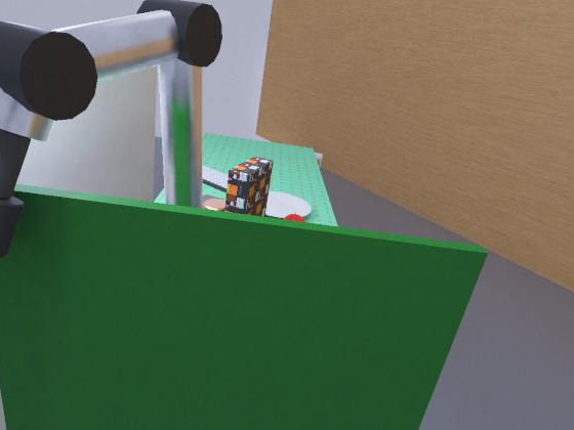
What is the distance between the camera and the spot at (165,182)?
Roughly 73 centimeters.
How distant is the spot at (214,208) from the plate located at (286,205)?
Roughly 42 centimeters.
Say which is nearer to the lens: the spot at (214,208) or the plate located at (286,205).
The spot at (214,208).
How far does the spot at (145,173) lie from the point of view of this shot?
Roughly 215 centimeters.
